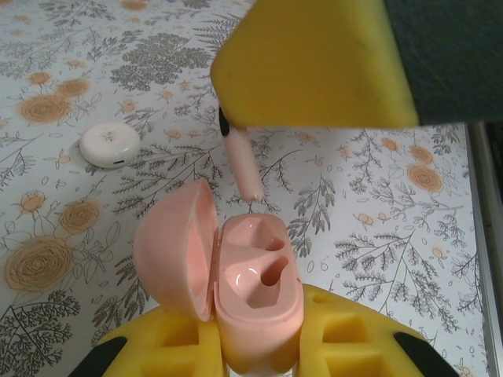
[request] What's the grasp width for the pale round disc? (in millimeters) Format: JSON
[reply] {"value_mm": 50}
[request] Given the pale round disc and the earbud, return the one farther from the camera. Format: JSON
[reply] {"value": "pale round disc"}
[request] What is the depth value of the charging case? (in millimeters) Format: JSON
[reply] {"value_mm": 73}
